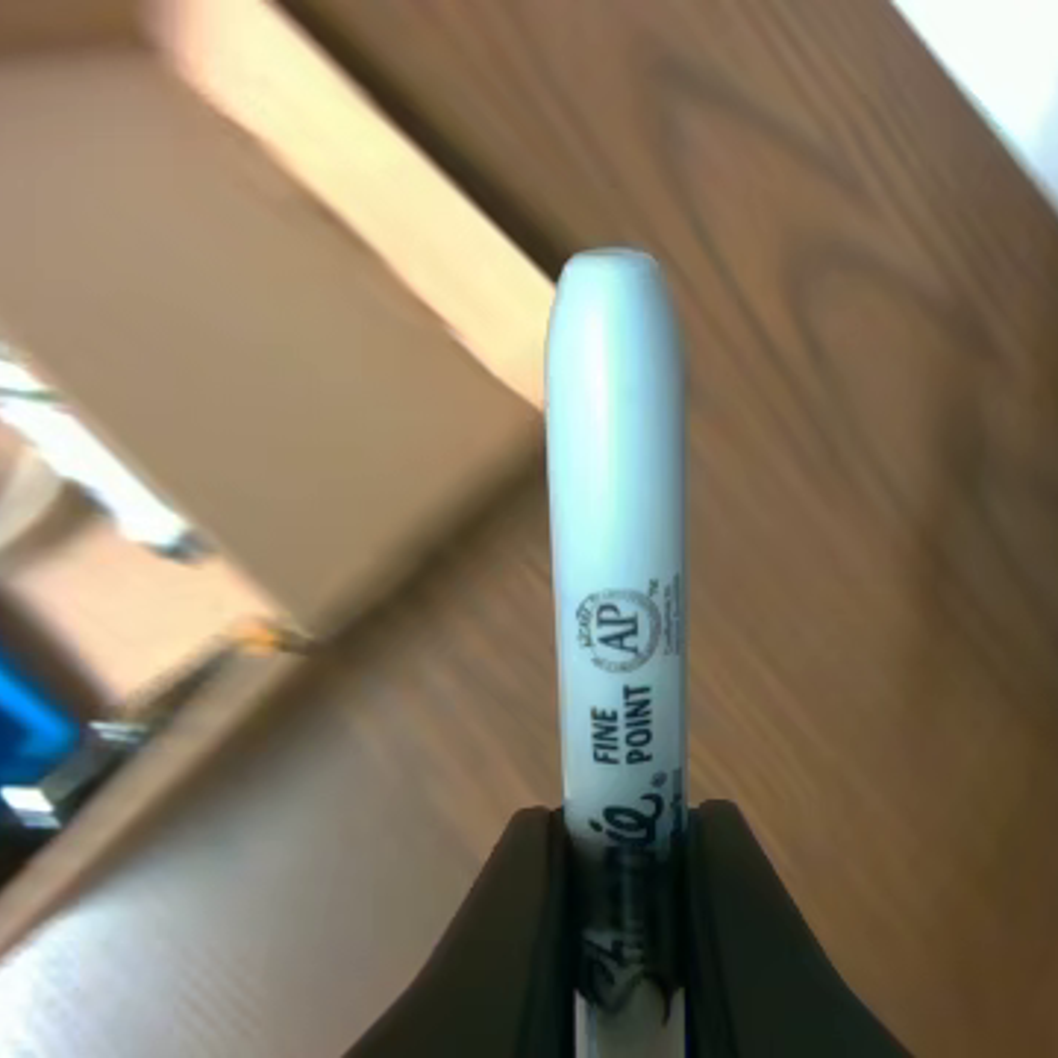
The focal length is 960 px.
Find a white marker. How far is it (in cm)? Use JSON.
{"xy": [615, 351], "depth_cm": 7.7}
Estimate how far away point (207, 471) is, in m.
0.25
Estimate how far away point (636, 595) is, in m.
0.08
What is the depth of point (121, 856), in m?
0.32
